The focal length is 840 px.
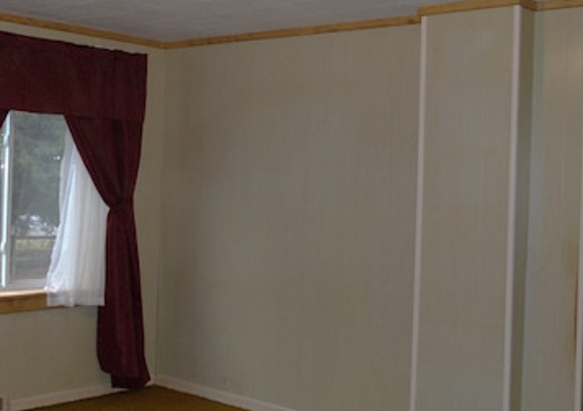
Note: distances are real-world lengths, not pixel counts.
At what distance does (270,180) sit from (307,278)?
2.32 feet

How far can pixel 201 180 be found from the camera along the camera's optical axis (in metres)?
5.98

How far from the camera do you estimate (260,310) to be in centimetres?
563

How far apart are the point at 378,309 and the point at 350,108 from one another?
1228 millimetres

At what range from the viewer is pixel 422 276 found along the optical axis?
4.63 m

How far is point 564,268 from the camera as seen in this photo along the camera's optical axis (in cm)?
437

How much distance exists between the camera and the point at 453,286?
453cm

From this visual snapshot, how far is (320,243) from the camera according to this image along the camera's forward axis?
17.4 ft

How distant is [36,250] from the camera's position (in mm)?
5559

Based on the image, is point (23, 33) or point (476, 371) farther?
point (23, 33)

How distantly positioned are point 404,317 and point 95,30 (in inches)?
109

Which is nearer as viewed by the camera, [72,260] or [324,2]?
[324,2]

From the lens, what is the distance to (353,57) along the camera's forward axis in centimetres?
515

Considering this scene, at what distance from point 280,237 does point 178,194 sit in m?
0.99

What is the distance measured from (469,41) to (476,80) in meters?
0.21

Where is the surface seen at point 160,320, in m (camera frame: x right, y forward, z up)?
(-0.96, 6.20, -0.84)

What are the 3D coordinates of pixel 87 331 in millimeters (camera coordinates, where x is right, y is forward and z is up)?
(-1407, 5802, -871)

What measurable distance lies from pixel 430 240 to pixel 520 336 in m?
0.68

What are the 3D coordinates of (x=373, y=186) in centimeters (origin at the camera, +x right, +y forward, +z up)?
(49, 507, 11)

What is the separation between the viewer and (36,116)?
547 centimetres

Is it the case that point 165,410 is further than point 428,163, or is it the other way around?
point 165,410
